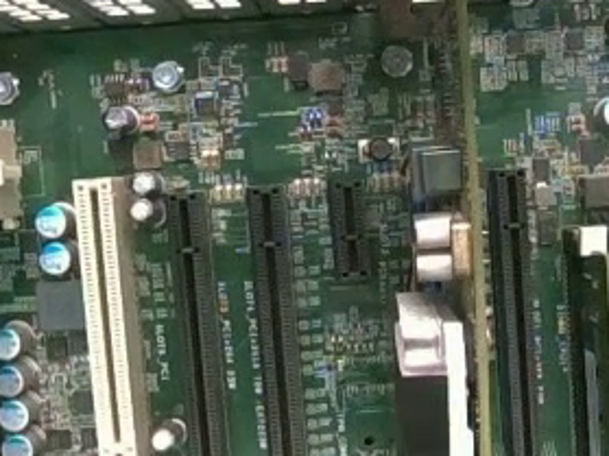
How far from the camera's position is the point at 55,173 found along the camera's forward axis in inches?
9.02

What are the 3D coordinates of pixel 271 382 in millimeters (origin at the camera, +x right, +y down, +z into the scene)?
(-8, 40, 226)

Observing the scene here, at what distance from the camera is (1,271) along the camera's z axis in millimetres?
232

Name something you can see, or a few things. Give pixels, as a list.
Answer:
- gpu (435, 409)

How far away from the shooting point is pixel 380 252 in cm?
22.4

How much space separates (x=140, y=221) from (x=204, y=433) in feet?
0.186

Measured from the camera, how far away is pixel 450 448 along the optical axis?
12.3cm

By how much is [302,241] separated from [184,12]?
2.52 inches

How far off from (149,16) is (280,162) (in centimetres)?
4.8

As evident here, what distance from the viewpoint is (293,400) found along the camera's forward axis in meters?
0.224

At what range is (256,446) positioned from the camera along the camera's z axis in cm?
23.0

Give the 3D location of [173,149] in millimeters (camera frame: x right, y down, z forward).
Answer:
(-33, -20, 226)

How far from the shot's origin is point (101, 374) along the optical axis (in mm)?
219

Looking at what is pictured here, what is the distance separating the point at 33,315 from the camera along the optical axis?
23.1cm

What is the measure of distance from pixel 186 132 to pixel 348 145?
0.042 metres
